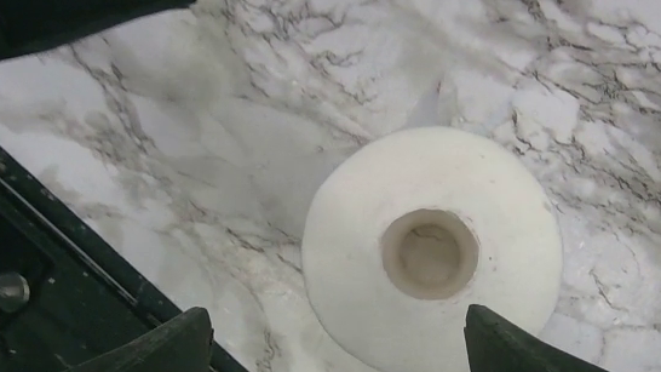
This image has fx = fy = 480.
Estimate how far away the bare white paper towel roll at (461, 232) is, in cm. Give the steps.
Actual size: about 10.6 cm
Edges: (322, 324), (538, 183)
Size in pixels = sqrt((538 - 322)^2 + (324 - 183)^2) = 258 px
Depth = focal length * actual size / size in pixels = 480 * 10.6 / 258 = 19.7 cm
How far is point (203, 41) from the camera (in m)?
0.334
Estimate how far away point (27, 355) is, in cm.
35.5
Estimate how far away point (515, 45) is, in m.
0.302
